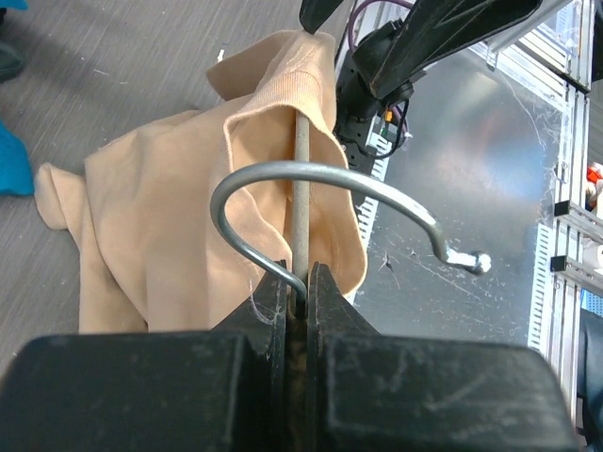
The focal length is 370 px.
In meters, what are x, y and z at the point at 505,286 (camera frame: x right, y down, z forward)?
(0.344, 0.100, 0.618)

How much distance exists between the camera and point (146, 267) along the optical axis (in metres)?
0.325

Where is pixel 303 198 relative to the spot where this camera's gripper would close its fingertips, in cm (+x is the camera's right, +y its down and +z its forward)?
(0.3, -2.9, 0.5)

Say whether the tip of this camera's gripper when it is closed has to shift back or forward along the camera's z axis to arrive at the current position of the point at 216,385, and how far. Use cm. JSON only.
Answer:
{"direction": "back", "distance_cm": 11.6}

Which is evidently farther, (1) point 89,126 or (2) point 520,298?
(2) point 520,298

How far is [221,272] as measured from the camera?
0.657 feet

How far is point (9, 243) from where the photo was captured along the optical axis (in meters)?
0.371

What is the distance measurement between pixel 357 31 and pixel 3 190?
0.544 m

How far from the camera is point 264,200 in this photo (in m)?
0.192

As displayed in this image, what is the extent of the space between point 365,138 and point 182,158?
322mm

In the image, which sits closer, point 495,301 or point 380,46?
point 380,46

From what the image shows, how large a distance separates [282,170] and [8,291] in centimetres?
40.0

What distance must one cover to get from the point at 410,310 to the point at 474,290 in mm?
133

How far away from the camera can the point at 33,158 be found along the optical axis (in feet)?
1.293

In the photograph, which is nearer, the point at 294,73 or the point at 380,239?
the point at 294,73

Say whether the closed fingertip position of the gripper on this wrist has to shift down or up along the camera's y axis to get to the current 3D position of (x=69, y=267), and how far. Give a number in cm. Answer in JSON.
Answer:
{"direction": "down", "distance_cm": 2.6}

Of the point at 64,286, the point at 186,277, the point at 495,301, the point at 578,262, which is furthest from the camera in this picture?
the point at 578,262

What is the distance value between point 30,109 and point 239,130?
1.199 feet

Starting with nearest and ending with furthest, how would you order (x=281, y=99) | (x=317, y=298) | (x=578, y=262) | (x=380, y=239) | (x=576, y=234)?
(x=317, y=298)
(x=281, y=99)
(x=380, y=239)
(x=578, y=262)
(x=576, y=234)

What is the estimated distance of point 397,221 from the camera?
559mm

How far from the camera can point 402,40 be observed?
15.4 centimetres

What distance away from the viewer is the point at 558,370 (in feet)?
2.064

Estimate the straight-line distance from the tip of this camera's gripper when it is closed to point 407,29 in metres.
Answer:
0.109

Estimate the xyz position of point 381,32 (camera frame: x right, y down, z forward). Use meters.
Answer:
(0.093, -0.229, 0.430)

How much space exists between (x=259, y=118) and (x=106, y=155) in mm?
237

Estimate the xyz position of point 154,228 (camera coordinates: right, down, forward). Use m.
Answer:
(-0.130, 0.001, 0.326)

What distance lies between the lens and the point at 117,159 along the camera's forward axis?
343mm
